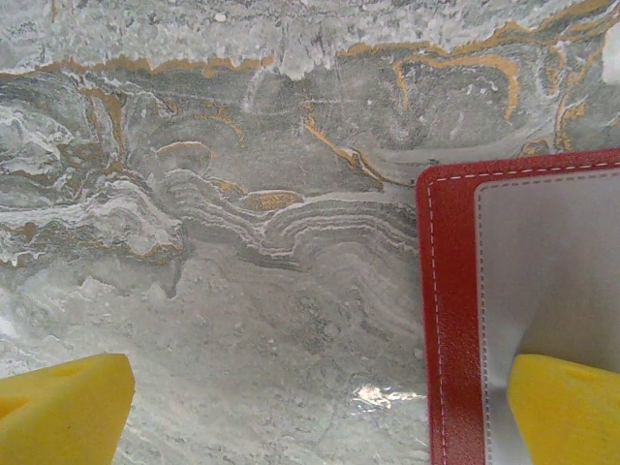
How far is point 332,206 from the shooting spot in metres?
0.100

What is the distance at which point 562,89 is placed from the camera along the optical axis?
0.087 m

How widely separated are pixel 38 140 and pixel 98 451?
9.0cm

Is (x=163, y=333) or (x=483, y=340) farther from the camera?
(x=163, y=333)

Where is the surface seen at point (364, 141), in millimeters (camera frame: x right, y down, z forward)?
(13, -23, 96)

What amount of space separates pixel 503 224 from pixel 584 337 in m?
0.033

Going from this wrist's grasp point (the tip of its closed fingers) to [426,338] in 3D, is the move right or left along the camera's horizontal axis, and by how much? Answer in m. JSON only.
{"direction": "right", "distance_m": 0.028}

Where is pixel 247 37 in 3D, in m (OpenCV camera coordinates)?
(-0.017, -0.051, 0.098)

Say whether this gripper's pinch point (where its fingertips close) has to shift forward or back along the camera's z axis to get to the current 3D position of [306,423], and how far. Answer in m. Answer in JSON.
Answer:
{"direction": "forward", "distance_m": 0.018}

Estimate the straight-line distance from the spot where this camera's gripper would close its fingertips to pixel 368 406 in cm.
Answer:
2.4

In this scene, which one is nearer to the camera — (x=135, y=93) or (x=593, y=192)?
(x=593, y=192)

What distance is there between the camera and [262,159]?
102 millimetres

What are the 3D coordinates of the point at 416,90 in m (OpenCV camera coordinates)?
(0.025, -0.035, 0.092)

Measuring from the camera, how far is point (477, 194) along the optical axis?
89 millimetres

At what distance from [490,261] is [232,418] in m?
0.087

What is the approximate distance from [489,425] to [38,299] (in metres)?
0.142

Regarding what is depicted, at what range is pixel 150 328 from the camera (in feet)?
0.382

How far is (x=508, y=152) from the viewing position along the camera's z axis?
0.091m

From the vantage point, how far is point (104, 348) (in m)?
0.121

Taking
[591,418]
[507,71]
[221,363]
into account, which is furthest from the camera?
[221,363]

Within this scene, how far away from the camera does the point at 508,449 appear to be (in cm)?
10.1

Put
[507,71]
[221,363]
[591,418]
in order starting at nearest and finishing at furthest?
[591,418]
[507,71]
[221,363]

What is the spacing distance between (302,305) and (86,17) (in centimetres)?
10.1

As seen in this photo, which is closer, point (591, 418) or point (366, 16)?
point (591, 418)

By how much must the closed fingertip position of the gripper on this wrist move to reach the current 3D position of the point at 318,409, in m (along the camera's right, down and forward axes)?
(0.000, 0.016, 0.017)

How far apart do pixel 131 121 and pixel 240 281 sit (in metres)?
0.055

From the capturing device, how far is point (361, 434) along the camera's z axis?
10.8 cm
